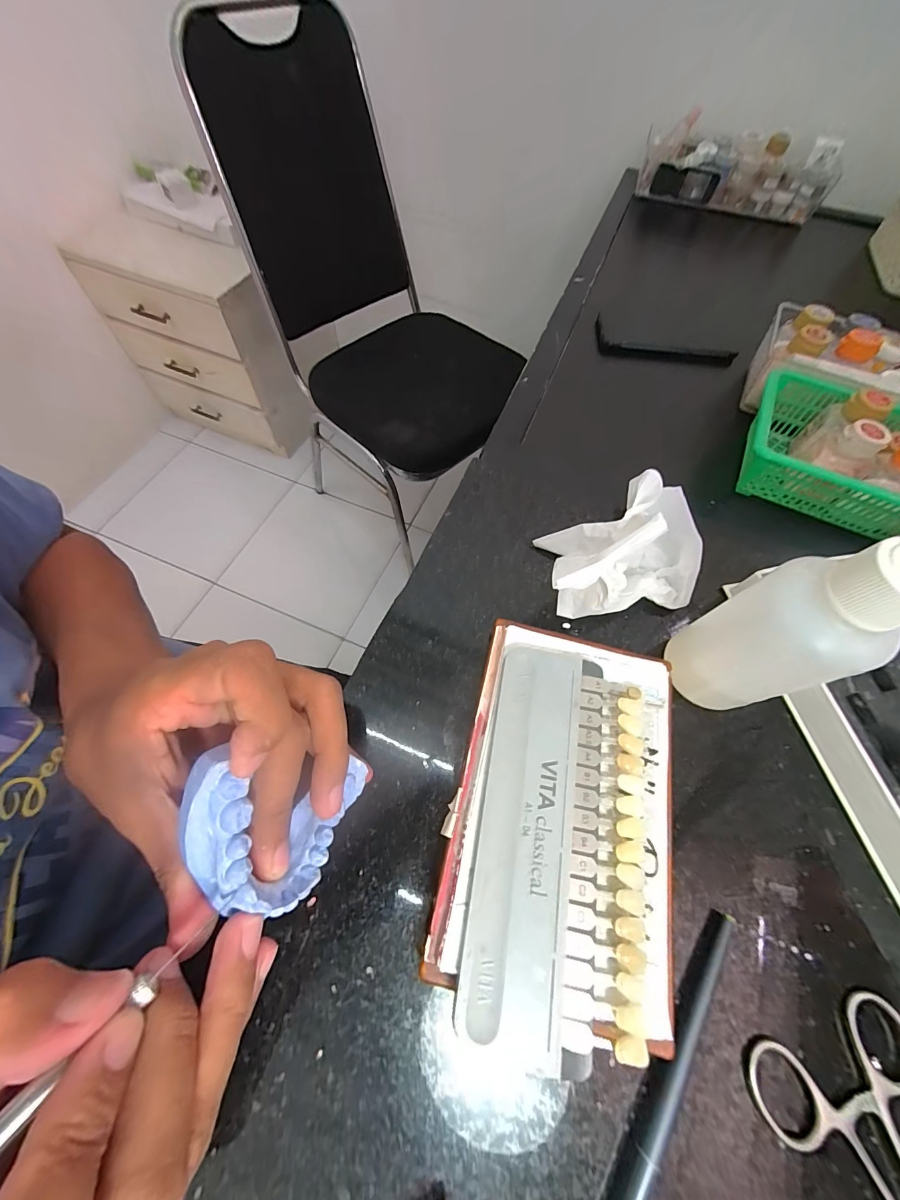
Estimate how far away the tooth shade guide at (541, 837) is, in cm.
16.7
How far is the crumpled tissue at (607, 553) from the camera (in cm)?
23.9
